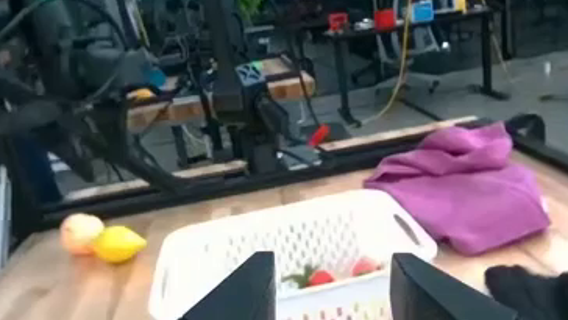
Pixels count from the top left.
Of the spot at [436, 167] and the spot at [426, 53], the one nearer the lens is the spot at [436, 167].
The depth of the spot at [454, 42] exceeds that of the spot at [259, 122] by 365.5 centimeters.
Along the camera's viewing axis, the spot at [365, 302] is 32.0 centimeters out.
The estimated depth of the spot at [95, 85] from the camera is 53.6 centimeters.
From the lens, the spot at [156, 233] is about 67.7 centimeters away.
The 3D distance between the spot at [95, 85] and the spot at [454, 42] comes to 431.9 centimeters.
